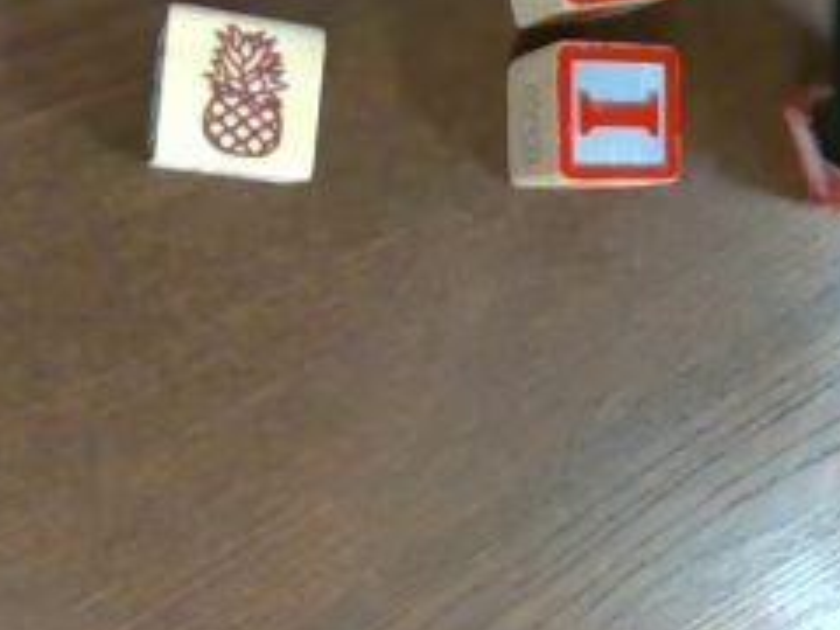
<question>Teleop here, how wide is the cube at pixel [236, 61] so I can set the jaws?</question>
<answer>0.030 m</answer>
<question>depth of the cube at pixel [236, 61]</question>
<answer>0.221 m</answer>
